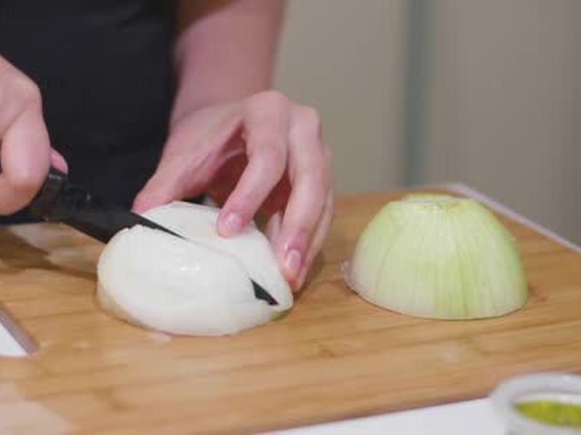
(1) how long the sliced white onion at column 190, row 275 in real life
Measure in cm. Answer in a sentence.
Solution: In real life, the sliced white onion at column 190, row 275 is about 8.9 cm long.
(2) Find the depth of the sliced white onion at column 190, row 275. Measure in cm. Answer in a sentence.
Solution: The sliced white onion at column 190, row 275 has a depth from the camera of 82.1 cm.
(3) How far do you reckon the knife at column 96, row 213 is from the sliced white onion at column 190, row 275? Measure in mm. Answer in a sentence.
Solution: The 3D distance between the knife at column 96, row 213 and the sliced white onion at column 190, row 275 comes to 83 mm.
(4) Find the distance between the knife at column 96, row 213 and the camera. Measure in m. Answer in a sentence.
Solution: From the viewpoint of this photo, the knife at column 96, row 213 is 0.882 m away.
